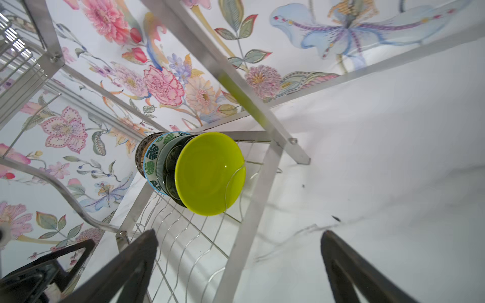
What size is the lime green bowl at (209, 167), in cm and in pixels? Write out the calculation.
Physical span ≈ 10.9 cm
Edge pixels: (174, 173), (245, 173)
Span in the image = 245 - 174 = 71 px
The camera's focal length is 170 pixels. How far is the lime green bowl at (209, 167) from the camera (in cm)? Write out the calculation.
Depth = focal length × physical span / span in the image = 170 × 10.9 / 71 = 26.1 cm
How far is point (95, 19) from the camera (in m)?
0.379
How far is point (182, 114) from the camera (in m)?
0.596
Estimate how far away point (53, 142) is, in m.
0.651
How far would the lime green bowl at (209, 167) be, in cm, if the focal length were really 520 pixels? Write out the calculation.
Depth = focal length × physical span / span in the image = 520 × 10.9 / 71 = 79.8 cm
